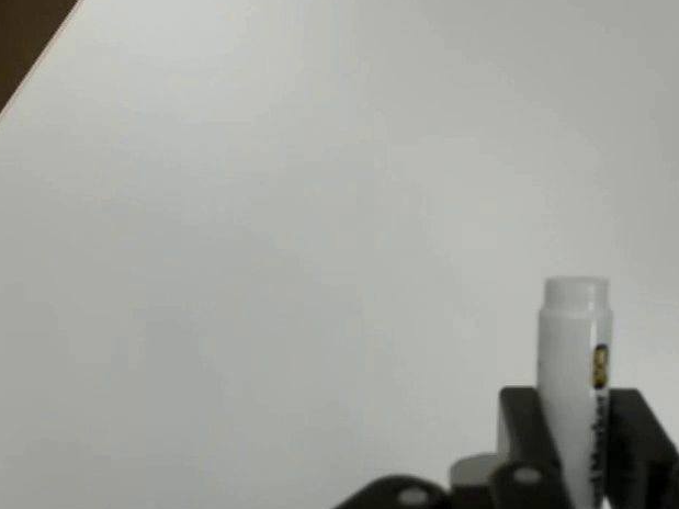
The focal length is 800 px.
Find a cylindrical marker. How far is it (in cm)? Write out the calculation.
Position in the image: (575, 316)
Edge pixels: (541, 402), (608, 404)
Apparent size = √((608 − 541)² + (404 − 402)²) = 67 px
Actual size ≈ 1.3 cm
Depth = focal length × actual size ÷ apparent size = 800 × 1.3 ÷ 67 = 15.5 cm
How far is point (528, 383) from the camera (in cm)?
39.0
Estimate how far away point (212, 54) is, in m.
0.386
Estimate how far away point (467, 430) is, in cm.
38.8
